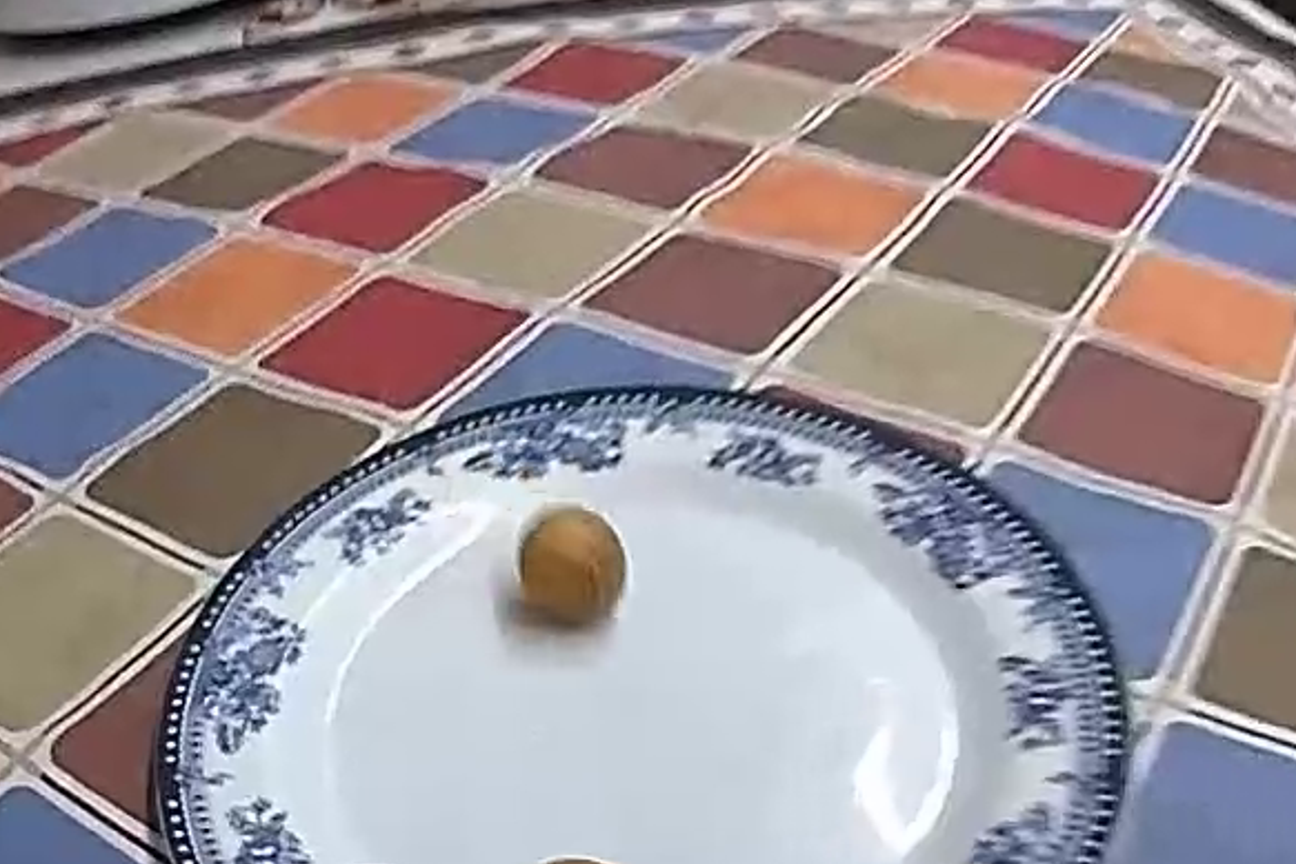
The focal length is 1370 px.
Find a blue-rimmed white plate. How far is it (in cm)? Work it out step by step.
Location: (856, 682)
Edges: (161, 758), (1125, 758)
Span in the image = 1125 - 161 = 964 px
Actual span ≈ 21.0 cm
Distance from the camera = focal length * actual span / span in the image = 1370 * 21.0 / 964 = 29.8 cm
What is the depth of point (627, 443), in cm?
37.2
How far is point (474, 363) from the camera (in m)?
0.421
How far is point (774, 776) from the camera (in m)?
0.294
